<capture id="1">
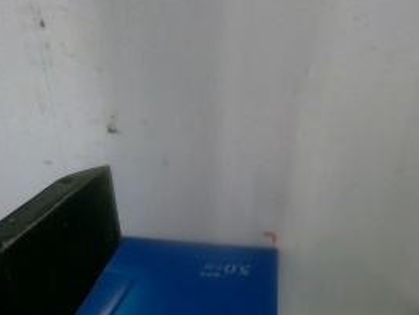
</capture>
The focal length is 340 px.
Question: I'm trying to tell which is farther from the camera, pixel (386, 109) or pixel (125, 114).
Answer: Farther: pixel (125, 114)

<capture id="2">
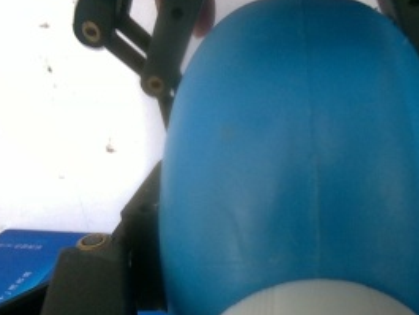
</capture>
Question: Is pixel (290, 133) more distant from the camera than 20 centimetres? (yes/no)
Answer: no

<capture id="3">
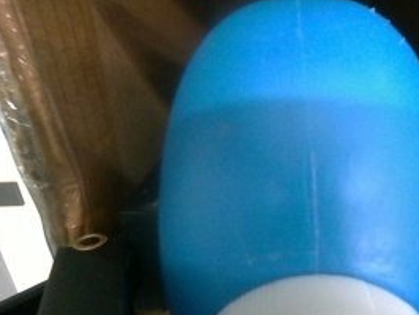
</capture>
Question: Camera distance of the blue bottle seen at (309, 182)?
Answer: 6.0 centimetres, roughly.

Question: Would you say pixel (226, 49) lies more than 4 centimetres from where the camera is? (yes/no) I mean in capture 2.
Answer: yes

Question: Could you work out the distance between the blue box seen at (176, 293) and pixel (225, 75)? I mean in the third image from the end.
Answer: I'd say 14.0 centimetres.

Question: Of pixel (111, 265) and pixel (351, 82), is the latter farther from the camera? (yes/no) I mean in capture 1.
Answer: no

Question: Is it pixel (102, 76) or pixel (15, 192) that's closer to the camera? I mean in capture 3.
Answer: The nearer one is pixel (102, 76).

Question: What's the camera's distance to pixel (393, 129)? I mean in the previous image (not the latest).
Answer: The depth is 6.0 centimetres.

